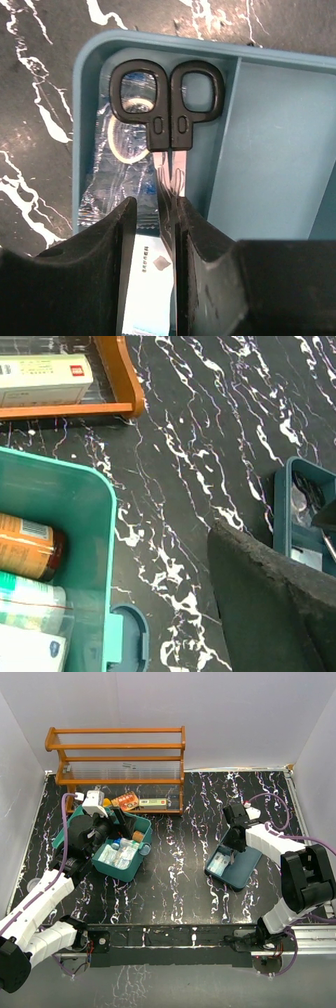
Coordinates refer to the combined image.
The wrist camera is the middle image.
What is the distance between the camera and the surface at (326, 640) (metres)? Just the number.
0.08

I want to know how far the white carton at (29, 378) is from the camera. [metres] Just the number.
0.36

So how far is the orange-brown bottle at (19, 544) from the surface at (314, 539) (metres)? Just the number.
0.36

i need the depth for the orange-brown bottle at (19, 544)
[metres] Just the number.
0.31

